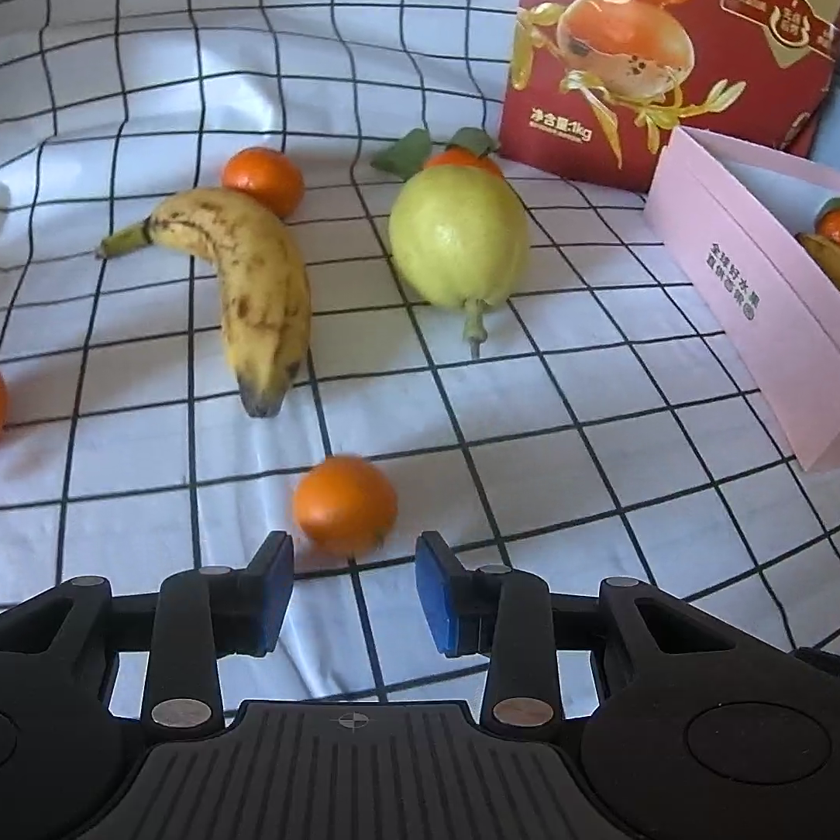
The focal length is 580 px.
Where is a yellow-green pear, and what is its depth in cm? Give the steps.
Pixel: (456, 239)
Endpoints: (404, 183), (516, 286)
Apparent size = √((516 - 404)² + (286 - 183)²) = 152 px
Actual size ≈ 6.2 cm
Distance from the camera = focal length · actual size / apparent size = 580 · 6.2 / 152 = 23.7 cm
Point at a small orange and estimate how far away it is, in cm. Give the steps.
Pixel: (345, 503)
Endpoints: (312, 468), (379, 546)
Apparent size = √((379 - 312)² + (546 - 468)²) = 103 px
Actual size ≈ 3.0 cm
Distance from the camera = focal length · actual size / apparent size = 580 · 3.0 / 103 = 16.9 cm
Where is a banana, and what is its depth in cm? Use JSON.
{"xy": [256, 281], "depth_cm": 21.3}
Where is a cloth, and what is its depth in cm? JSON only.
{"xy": [40, 126], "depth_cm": 28.7}
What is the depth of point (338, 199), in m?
0.32
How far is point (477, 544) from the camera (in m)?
0.18
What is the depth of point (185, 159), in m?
0.29
